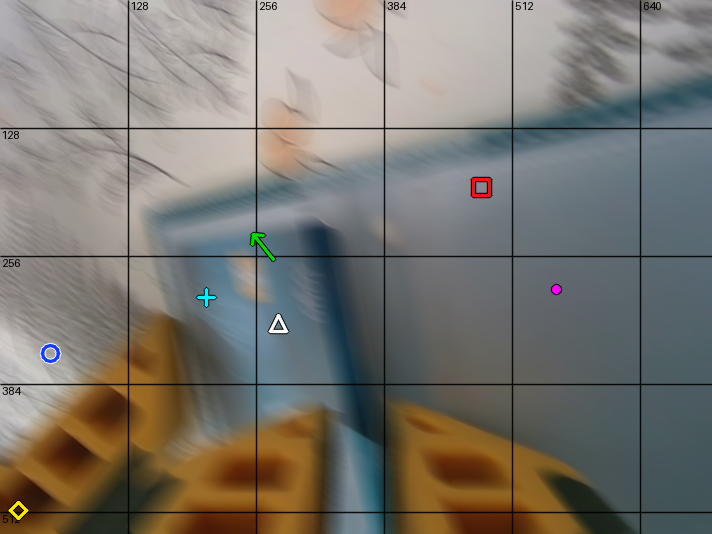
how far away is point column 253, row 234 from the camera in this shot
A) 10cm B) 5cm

A

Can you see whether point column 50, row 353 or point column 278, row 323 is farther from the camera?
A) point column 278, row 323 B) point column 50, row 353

B

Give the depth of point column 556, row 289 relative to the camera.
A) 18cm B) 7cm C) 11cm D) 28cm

B

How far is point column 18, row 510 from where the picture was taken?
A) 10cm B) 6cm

A

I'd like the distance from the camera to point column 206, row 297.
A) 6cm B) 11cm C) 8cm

B

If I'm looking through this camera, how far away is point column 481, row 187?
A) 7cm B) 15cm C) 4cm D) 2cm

A

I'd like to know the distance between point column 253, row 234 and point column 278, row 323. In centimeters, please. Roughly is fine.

2cm.

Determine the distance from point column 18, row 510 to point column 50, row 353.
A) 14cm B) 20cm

A

